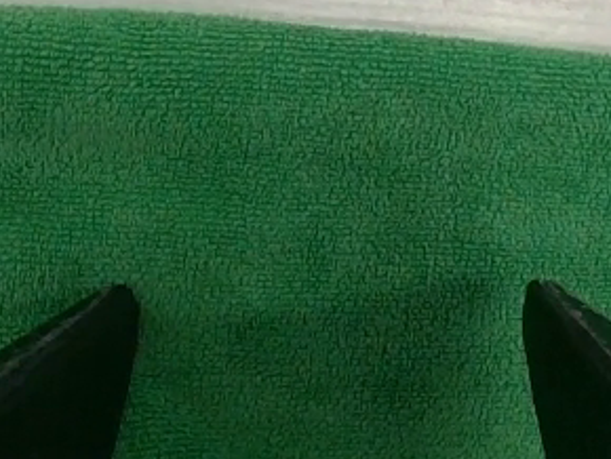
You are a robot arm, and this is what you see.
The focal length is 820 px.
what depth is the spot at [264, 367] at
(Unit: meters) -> Approximately 0.163 m.
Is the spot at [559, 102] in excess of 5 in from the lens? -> Yes
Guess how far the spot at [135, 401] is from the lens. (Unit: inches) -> The camera is 6.3 in from the spot at [135, 401].
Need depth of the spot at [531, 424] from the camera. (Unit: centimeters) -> Somewhere near 17.4 cm.
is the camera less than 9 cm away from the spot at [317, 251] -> No
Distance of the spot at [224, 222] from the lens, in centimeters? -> Somewhere near 15.6 cm.
